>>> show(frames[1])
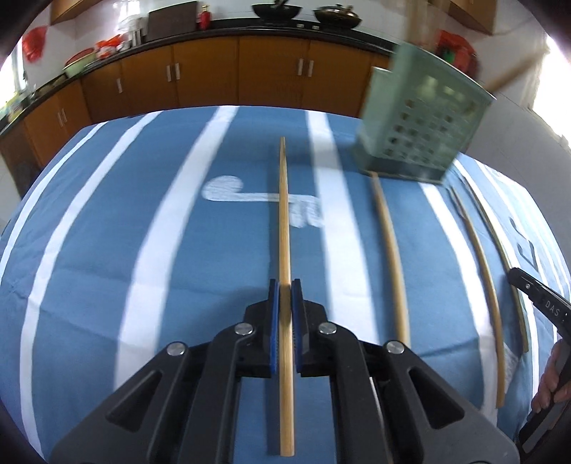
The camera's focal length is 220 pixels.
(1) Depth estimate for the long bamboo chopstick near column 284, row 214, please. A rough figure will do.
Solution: 16cm
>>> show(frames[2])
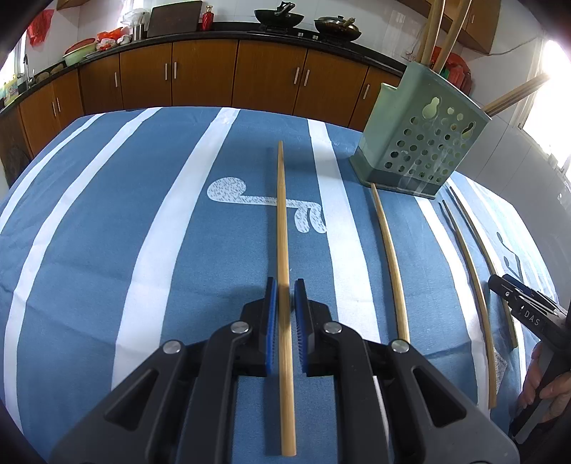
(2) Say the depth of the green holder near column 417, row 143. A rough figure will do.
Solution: 18cm
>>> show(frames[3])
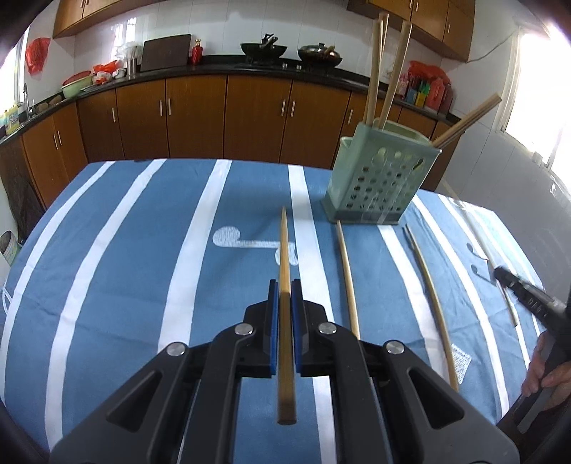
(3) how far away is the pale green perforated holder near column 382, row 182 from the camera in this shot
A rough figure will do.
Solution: 26cm
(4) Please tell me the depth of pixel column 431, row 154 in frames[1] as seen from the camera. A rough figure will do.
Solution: 19cm
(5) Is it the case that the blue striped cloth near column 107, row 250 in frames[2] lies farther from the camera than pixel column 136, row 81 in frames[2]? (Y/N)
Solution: N
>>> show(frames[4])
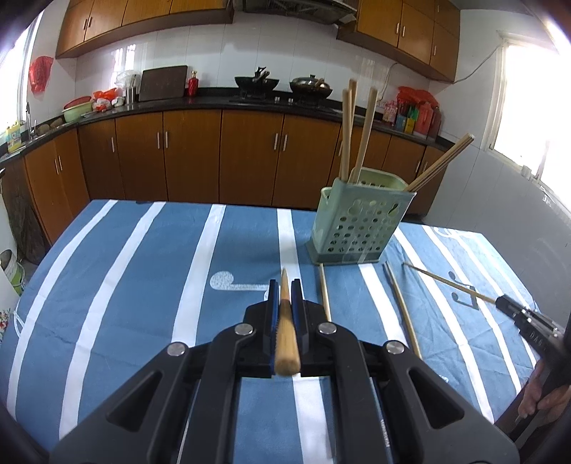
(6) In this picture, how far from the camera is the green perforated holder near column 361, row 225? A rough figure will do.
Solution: 30cm
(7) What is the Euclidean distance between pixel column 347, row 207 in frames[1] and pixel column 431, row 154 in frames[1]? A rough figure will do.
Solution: 13cm
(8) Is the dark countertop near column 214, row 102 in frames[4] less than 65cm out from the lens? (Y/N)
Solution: N
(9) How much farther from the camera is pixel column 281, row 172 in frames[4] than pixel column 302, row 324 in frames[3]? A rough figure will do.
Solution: 136cm
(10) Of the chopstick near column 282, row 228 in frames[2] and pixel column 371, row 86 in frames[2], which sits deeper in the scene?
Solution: pixel column 371, row 86 in frames[2]
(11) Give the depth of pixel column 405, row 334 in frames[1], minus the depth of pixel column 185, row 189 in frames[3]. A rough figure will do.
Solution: -19cm
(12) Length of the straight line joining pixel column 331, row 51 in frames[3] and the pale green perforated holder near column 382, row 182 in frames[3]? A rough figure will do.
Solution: 142cm
